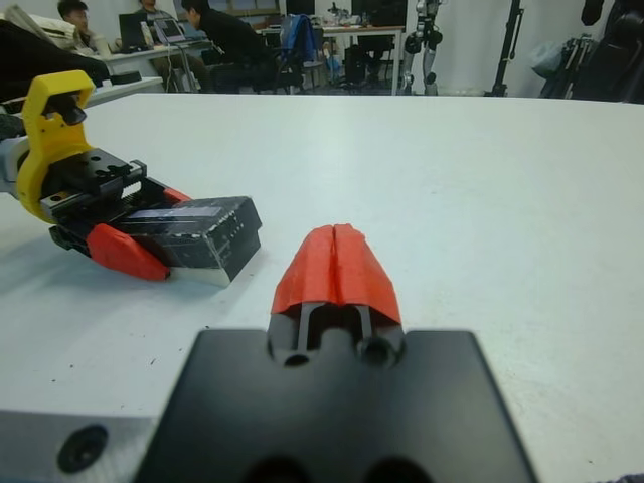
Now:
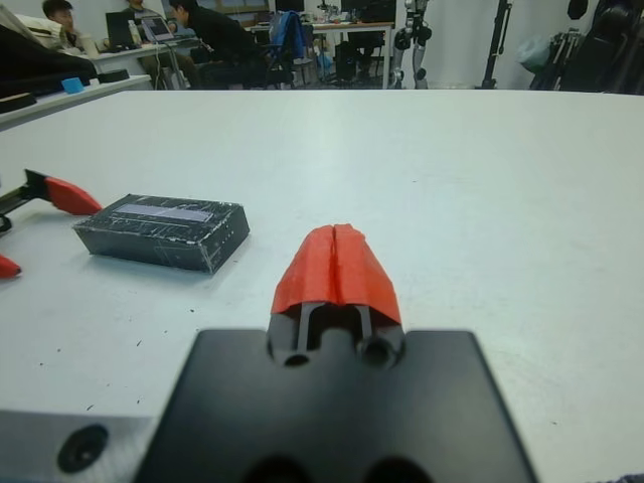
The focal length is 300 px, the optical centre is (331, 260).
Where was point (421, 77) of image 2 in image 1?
[430, 82]
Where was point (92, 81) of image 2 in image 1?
[104, 82]
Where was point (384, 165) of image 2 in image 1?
[398, 175]
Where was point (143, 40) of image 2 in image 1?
[155, 42]
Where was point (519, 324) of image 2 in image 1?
[543, 349]
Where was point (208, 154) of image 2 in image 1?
[221, 160]
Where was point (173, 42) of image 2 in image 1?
[185, 44]
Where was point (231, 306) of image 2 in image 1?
[246, 322]
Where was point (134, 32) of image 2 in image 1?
[146, 34]
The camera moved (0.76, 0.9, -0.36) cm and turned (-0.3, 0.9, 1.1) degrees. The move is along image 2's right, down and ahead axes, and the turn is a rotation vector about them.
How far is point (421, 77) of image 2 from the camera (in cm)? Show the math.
In image 1: (430, 82)
Lens distortion: small
Corrected for the turn = (430, 82) rotated by (0.3, -0.9, -1.1) degrees = (422, 79)
Parallax in y = 79 − 77 = 2 px, too small to triangulate
Depth ≈ 186.4 cm
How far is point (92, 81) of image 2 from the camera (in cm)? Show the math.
In image 1: (104, 82)
Lens distortion: small
Corrected for the turn = (104, 82) rotated by (0.3, -0.9, -1.1) degrees = (92, 82)
Parallax in y = 82 − 81 = 1 px, too small to triangulate
Depth ≈ 111.0 cm
